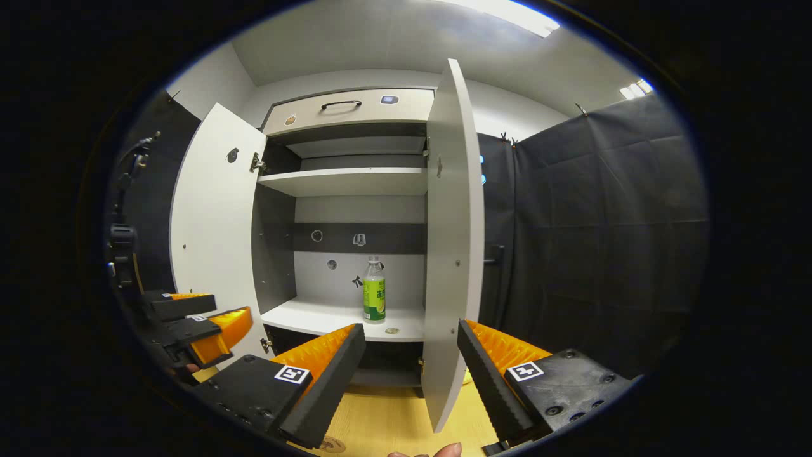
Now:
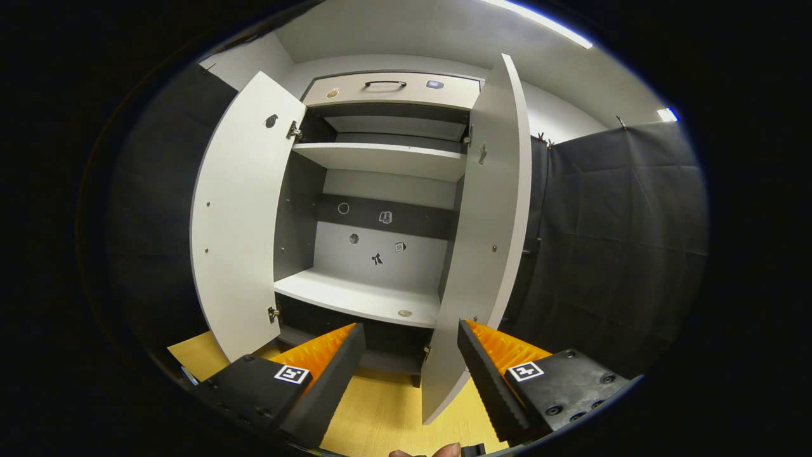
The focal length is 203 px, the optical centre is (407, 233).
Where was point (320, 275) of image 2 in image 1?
[304, 303]
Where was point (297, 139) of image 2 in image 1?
[261, 171]
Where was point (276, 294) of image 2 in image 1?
[265, 326]
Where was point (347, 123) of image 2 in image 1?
[309, 149]
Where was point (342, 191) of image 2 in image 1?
[313, 219]
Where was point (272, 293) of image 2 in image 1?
[261, 325]
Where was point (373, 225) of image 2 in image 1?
[348, 248]
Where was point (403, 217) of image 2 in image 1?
[377, 237]
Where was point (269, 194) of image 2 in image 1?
[241, 229]
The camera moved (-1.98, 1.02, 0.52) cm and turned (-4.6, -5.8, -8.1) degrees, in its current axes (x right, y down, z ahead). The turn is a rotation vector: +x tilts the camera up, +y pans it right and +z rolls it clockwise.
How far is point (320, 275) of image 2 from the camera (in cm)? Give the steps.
Same point in image 1: (304, 303)
Lens distortion: too large to triangulate
Depth by eye ≈ 67.8 cm
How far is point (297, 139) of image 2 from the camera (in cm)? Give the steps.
Same point in image 1: (261, 171)
Lens distortion: too large to triangulate
Depth by eye ≈ 44.1 cm
